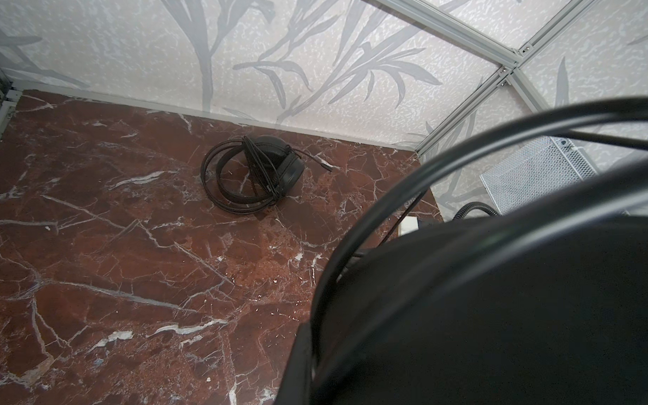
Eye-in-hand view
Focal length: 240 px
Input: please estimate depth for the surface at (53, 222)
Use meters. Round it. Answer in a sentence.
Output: The z-distance from the camera to the surface at (53, 222) is 0.40 m.
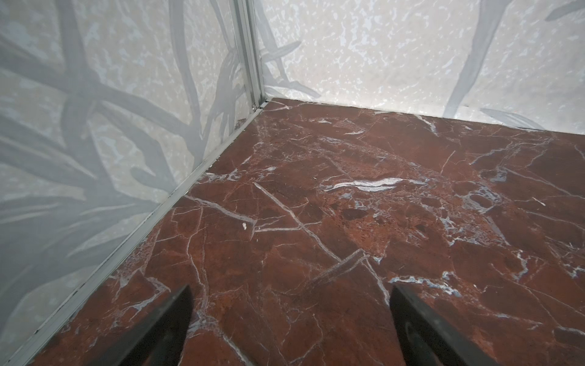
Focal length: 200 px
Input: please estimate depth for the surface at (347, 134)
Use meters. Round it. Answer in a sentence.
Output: The z-distance from the camera to the surface at (347, 134) is 0.33 m.
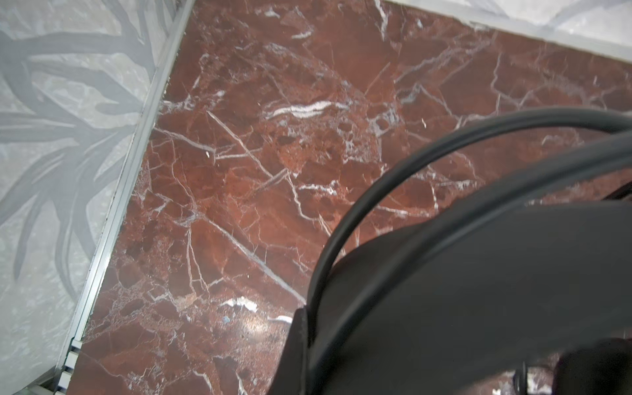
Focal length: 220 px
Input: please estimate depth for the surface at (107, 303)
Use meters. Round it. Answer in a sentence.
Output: The z-distance from the camera to the surface at (107, 303) is 0.33 m.
